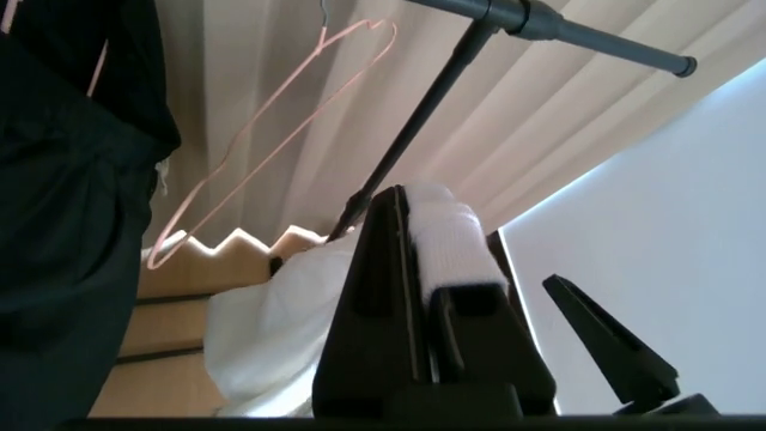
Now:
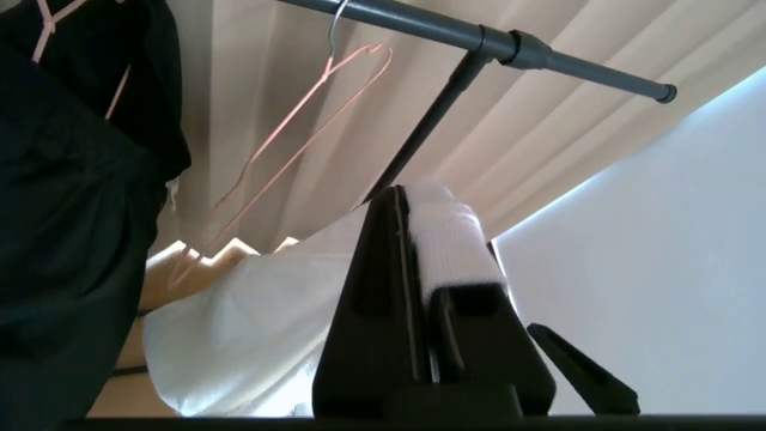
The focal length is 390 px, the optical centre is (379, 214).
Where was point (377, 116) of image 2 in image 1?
[380, 99]
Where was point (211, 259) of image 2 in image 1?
[213, 248]
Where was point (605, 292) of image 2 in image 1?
[611, 281]
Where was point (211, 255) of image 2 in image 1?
[212, 244]
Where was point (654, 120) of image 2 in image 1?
[663, 106]
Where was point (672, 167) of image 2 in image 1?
[684, 152]
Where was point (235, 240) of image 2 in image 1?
[238, 230]
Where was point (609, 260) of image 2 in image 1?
[617, 248]
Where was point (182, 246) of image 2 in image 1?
[183, 234]
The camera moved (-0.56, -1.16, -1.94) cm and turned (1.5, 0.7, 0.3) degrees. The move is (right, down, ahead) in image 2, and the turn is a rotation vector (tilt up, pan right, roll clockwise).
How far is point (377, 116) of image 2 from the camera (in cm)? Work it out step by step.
In image 1: (380, 99)
Lens distortion: small
With the camera's turn undone = (380, 99) rotated by (-1.5, -0.7, -0.3) degrees = (375, 110)
Parallax in y = 110 - 116 = -6 px, too small to triangulate
Estimated depth ≈ 93.3 cm
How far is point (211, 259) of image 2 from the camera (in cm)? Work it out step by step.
In image 1: (213, 248)
Lens distortion: small
With the camera's turn undone = (213, 248) rotated by (-1.5, -0.7, -0.3) degrees = (207, 259)
Parallax in x = 207 - 211 = -4 px, too small to triangulate
Estimated depth ≈ 137.6 cm
